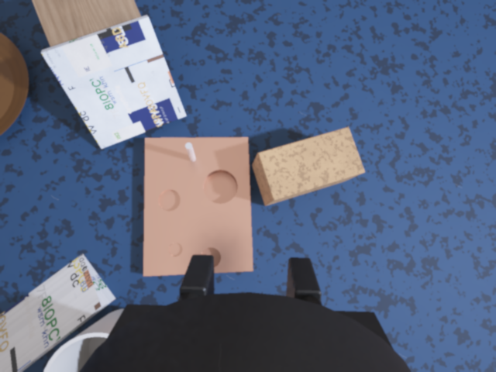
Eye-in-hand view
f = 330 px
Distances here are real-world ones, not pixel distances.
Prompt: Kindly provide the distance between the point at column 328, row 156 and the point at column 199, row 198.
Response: 5.7in

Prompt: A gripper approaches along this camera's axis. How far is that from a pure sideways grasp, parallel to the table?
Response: 80°

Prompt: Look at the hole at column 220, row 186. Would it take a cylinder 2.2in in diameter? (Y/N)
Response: N

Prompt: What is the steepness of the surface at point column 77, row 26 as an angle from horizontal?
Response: 0°

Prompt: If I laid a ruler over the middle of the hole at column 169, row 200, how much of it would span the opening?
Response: 0.9in

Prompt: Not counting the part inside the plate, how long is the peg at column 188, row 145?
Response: 2.1in

